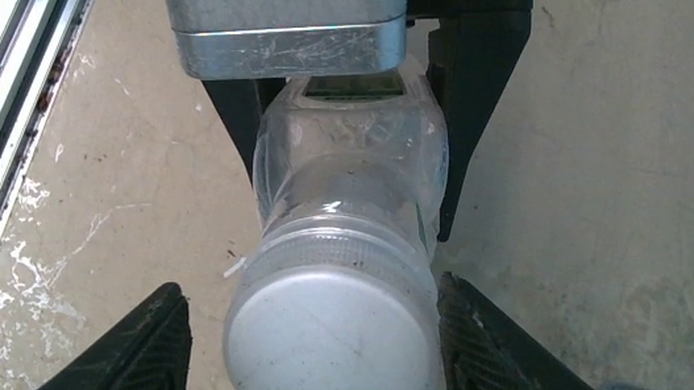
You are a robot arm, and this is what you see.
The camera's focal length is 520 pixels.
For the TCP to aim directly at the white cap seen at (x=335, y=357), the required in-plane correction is 0.4 centimetres to the right and 0.1 centimetres down.
